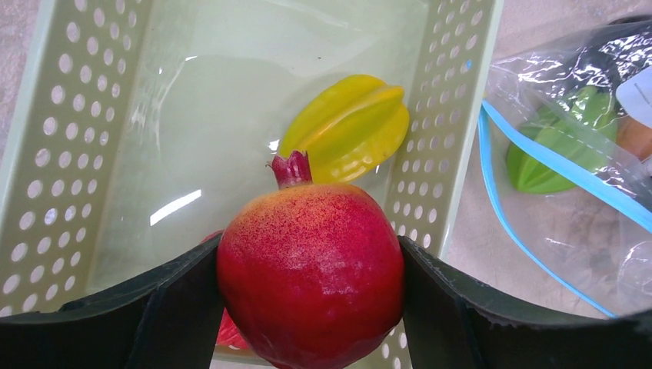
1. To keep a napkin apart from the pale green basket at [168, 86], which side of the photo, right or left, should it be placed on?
Right
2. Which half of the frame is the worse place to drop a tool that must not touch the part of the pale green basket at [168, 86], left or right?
Left
